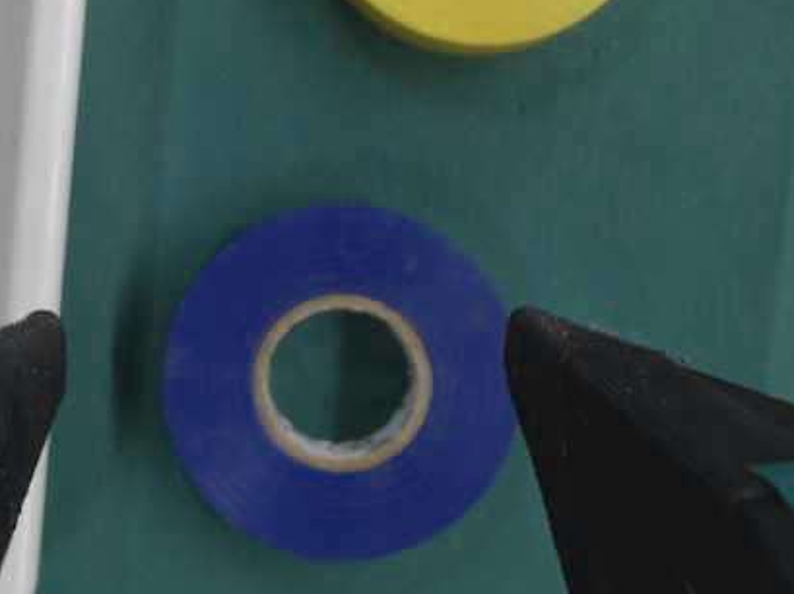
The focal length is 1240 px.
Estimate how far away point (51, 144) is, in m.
0.229
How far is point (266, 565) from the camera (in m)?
0.276
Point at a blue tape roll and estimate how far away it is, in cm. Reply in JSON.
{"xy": [313, 513], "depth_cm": 25.8}
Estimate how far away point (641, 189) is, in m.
0.272
